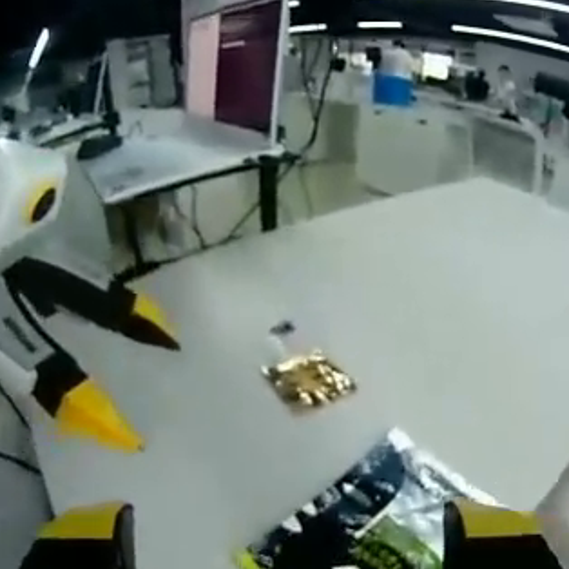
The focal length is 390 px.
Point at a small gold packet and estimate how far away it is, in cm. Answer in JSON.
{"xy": [307, 381], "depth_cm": 34.3}
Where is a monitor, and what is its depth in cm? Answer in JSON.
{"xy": [234, 42], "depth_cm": 46.5}
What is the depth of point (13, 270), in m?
0.187
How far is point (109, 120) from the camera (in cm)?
111.1
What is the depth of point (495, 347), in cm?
37.7
